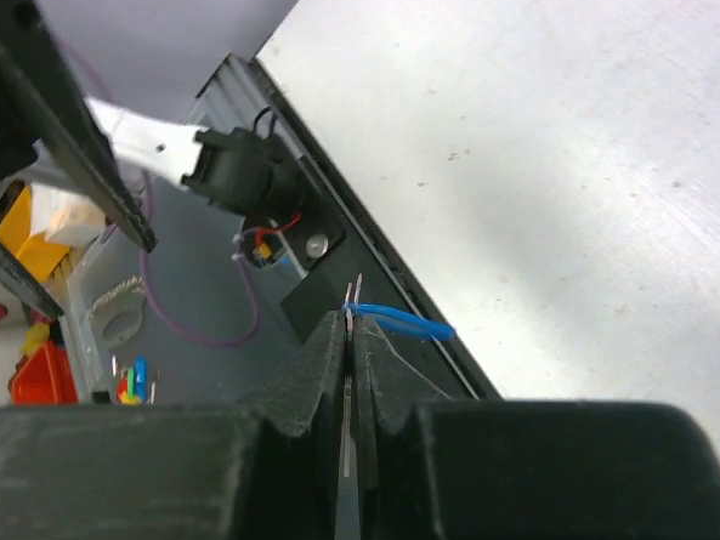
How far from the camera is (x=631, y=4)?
16.31 inches

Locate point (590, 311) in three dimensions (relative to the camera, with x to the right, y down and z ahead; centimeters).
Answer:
(19.1, 3.4, 39.6)

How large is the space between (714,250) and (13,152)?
0.44 metres

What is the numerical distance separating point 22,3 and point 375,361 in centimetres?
16.0

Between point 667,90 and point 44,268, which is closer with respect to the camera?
point 667,90

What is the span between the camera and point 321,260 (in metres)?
0.56

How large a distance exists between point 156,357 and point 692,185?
691mm

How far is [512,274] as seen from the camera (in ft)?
1.44

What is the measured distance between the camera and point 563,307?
0.41 meters

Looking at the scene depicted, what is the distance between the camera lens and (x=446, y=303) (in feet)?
1.54

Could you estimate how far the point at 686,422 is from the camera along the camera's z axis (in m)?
0.03

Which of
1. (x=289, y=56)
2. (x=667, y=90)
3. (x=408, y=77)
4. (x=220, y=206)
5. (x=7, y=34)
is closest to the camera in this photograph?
(x=7, y=34)

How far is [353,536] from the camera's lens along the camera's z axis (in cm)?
48.3

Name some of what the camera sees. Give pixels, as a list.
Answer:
- blue tag [412,322]
- blue wire [357,293]
- thin silver-grey key [346,425]

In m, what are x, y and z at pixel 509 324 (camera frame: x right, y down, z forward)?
(0.135, 0.049, 0.432)

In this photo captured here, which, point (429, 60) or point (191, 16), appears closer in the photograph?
point (429, 60)

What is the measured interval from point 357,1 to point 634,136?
38.8 cm

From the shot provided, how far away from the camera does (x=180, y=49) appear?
687mm
